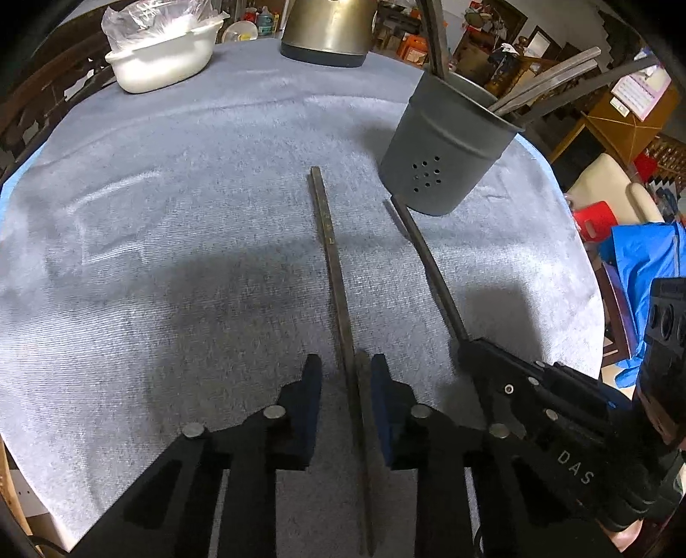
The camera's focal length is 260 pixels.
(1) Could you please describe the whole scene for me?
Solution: A table covered with a grey cloth holds a grey cup with several sticks in it, a white bowl with a clear plastic bag, and a metallic container. A thin dark stick lies on the cloth between the black jaws of a gripper, and another black gripper is holding a second stick on the right. The room behind is cluttered, with furniture and a bright blue covering or bag on the right.
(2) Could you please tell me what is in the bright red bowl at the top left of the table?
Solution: The bowl is white, and it holds a clear plastic bag.
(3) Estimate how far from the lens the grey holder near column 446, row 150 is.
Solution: approximately 133 mm
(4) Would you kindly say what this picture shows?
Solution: It shows black robotic grippers over a cloth-covered table with thin sticks, a cup and a few containers on it.
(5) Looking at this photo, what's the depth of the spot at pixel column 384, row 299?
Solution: approximately 151 mm
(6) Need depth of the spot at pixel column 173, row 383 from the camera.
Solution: approximately 104 mm
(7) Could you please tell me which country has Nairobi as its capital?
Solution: Kenya.
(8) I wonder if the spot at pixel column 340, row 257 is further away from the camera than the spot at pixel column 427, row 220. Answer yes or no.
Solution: no
